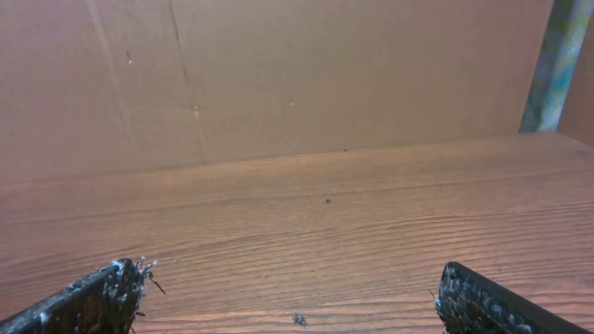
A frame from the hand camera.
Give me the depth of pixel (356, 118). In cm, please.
60.2
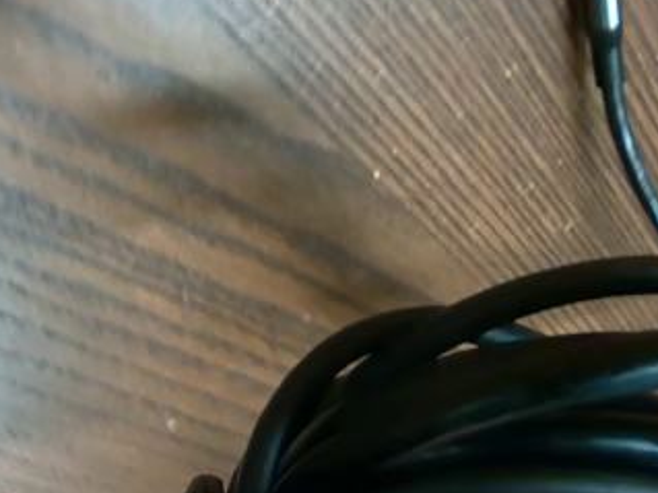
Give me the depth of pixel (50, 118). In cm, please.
13.1
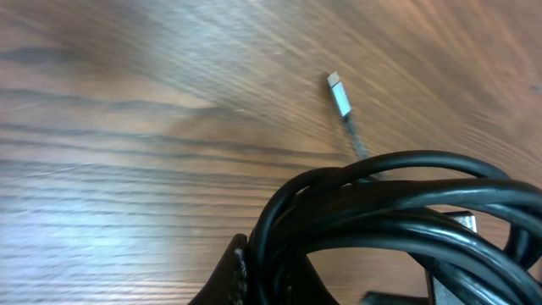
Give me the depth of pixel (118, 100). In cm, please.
13.6
